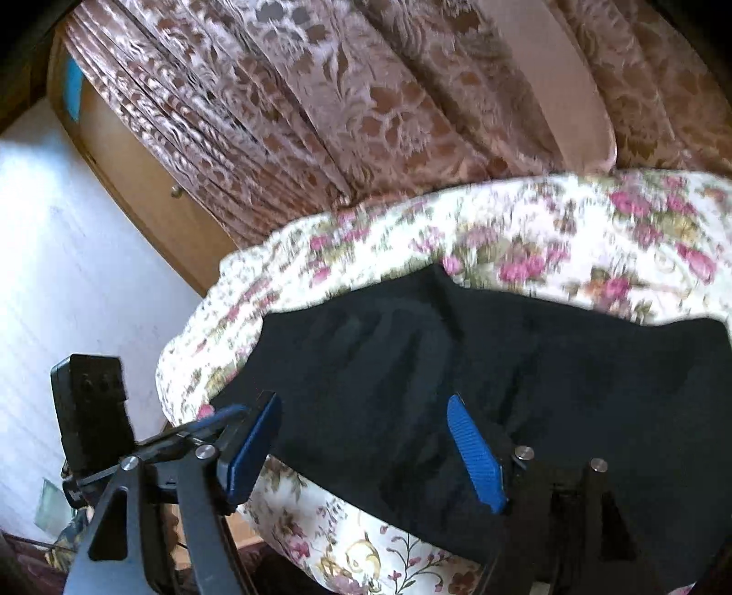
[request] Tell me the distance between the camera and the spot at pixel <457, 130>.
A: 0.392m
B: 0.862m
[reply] A
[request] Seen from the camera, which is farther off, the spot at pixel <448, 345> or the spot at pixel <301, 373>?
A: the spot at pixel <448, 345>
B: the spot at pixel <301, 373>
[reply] B
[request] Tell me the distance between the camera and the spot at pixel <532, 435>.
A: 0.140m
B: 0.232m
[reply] A
